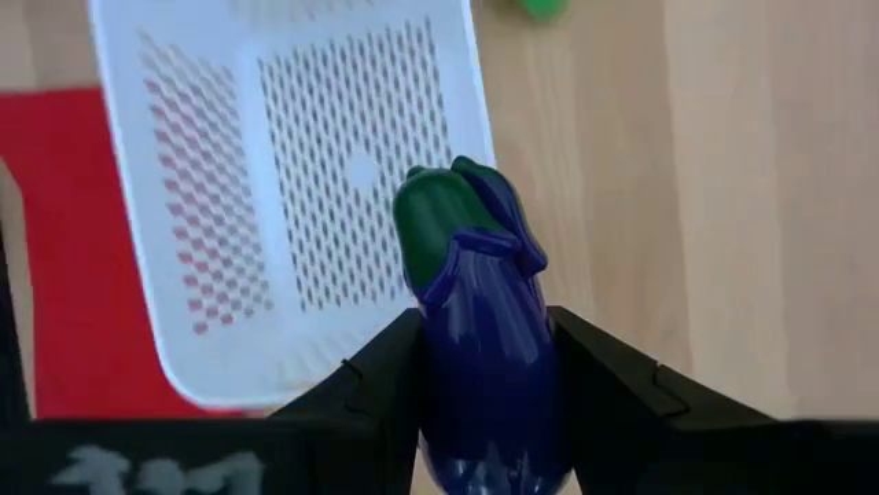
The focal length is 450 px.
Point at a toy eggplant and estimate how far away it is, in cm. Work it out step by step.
Location: (474, 259)
Endpoints: (425, 335), (546, 320)
Size in pixels = √((546 − 425)² + (335 − 320)²) = 122 px
Real size ≈ 1.9 cm
Depth = focal length × real size ÷ size in pixels = 450 × 1.9 ÷ 122 = 7.0 cm
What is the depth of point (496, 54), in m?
0.223
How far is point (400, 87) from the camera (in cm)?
23.0
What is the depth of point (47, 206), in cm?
25.0
